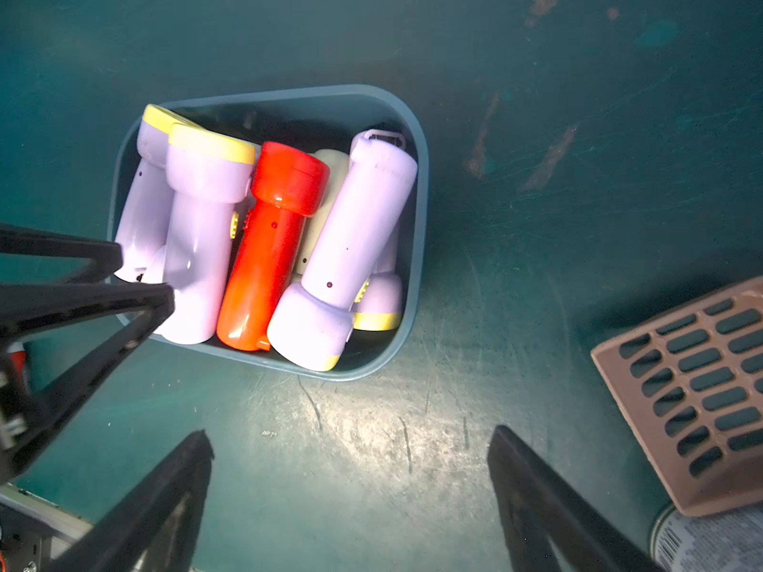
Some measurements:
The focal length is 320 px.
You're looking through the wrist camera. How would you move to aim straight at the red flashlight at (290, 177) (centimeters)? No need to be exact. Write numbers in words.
Left three centimetres, up five centimetres.
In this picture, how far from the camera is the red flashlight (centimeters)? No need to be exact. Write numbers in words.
Nineteen centimetres.
